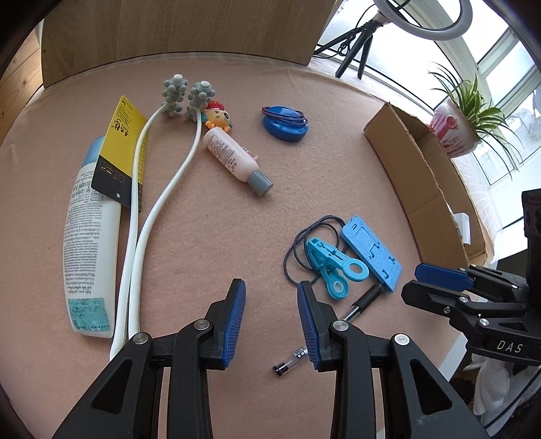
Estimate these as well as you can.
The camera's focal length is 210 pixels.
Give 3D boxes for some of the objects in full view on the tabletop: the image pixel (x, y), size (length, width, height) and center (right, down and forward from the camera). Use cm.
1. white lotion tube: [235, 157], [7.2, 1.7, 2.0], [-2.9, -4.5, 16.3] cm

